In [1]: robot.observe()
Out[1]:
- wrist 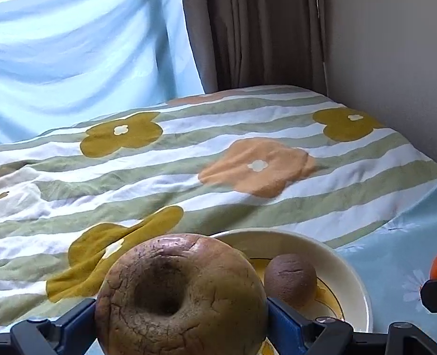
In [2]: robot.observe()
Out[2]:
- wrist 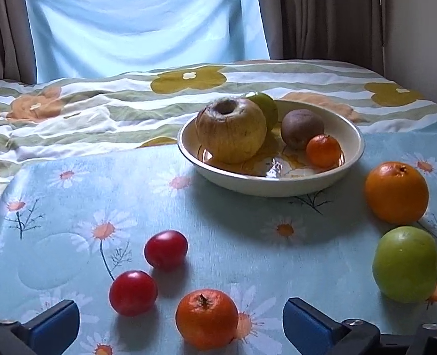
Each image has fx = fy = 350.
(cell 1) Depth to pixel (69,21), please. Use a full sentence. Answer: The estimated depth of pixel (69,21) from the camera is 128.4 centimetres.
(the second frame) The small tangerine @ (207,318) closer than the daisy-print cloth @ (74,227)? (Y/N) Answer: Y
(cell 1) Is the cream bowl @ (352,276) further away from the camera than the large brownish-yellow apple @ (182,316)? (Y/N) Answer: Y
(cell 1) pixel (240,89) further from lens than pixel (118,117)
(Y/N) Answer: Y
